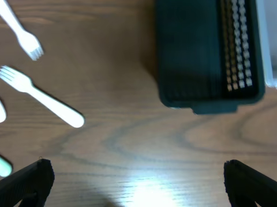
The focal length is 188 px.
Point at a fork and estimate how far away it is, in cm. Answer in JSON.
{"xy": [39, 95], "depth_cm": 31.0}
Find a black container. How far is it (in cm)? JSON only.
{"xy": [209, 58], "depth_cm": 30.9}
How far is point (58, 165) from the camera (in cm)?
30.4
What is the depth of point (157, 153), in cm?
30.4
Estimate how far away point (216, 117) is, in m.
0.307
